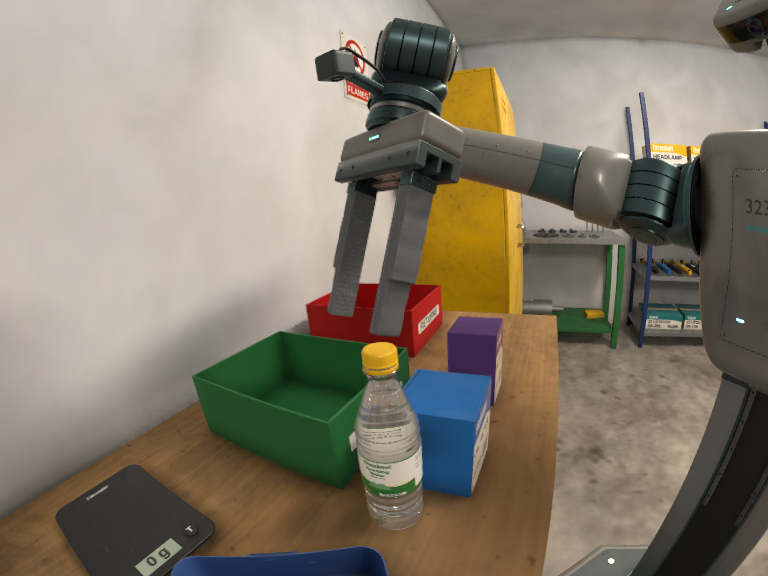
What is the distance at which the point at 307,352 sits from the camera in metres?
0.667

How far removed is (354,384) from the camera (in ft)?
2.075

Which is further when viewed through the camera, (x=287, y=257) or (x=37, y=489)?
(x=287, y=257)

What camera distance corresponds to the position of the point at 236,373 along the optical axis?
0.588 metres

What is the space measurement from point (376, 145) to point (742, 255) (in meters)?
0.421

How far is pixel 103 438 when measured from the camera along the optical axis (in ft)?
1.477

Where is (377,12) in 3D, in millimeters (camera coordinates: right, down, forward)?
(-30, -1280, 1317)

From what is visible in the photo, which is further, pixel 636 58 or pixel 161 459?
pixel 636 58

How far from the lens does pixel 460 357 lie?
560mm

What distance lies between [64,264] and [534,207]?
327.4cm

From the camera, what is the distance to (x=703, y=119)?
2.035 m

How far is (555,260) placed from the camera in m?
3.034

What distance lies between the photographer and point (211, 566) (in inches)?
9.84

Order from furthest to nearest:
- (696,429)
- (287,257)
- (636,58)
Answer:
(636,58) → (696,429) → (287,257)

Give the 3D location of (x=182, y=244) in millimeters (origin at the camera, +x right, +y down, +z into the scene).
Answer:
(-397, -86, 624)

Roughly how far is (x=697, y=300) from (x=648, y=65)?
222.2 centimetres

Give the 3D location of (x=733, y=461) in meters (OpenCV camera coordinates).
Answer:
(0.632, 0.314, 0.366)

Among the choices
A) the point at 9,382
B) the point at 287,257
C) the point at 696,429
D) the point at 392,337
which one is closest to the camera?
the point at 9,382

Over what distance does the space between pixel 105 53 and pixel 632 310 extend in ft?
12.370

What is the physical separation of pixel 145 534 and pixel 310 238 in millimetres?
847

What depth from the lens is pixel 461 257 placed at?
1.465 m

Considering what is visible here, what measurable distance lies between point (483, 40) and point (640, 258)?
245.7 cm
